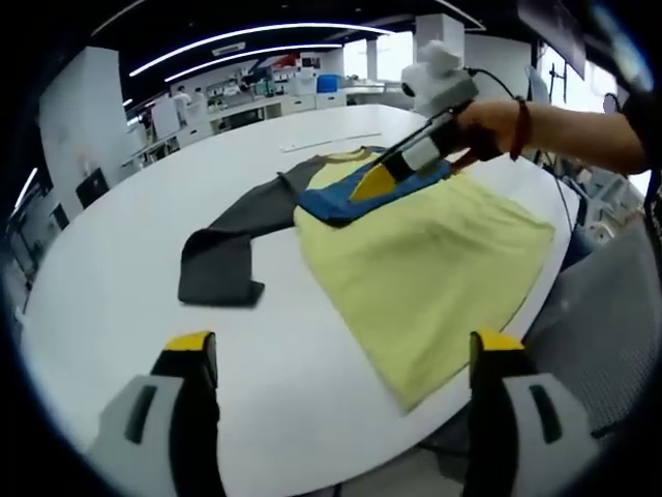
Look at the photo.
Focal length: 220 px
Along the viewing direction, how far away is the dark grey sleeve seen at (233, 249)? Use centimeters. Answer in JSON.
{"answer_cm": 25.3}
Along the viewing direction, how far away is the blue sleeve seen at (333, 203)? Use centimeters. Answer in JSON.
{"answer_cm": 30.0}
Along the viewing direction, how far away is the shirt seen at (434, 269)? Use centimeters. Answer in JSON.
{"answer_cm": 21.9}
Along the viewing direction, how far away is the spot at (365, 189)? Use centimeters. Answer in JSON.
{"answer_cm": 23.8}
